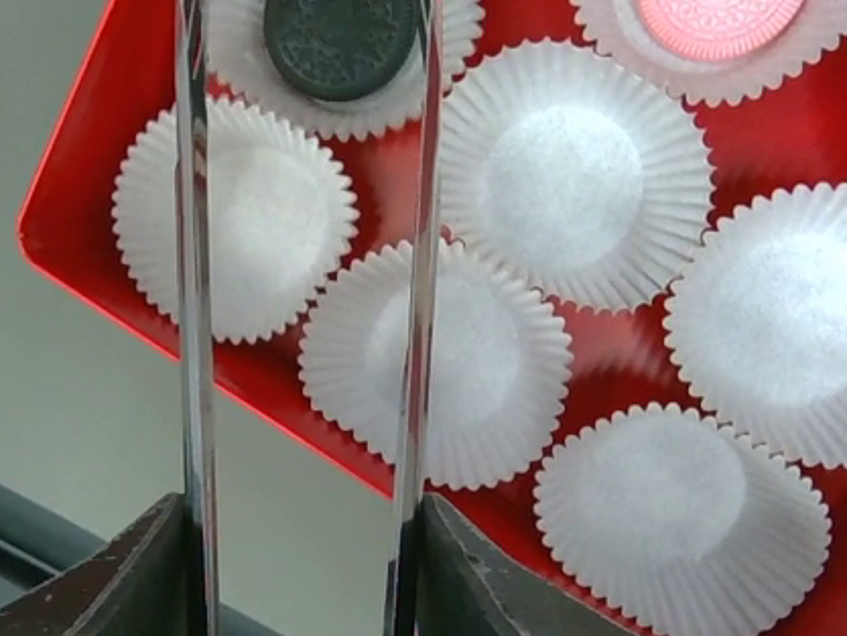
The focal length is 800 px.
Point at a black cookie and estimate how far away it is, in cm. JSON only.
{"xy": [338, 9], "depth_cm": 23.3}
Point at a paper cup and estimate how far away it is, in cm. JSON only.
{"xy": [500, 348], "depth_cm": 23.5}
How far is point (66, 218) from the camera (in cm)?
23.7
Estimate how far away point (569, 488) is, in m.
0.231
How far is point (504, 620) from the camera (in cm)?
8.7
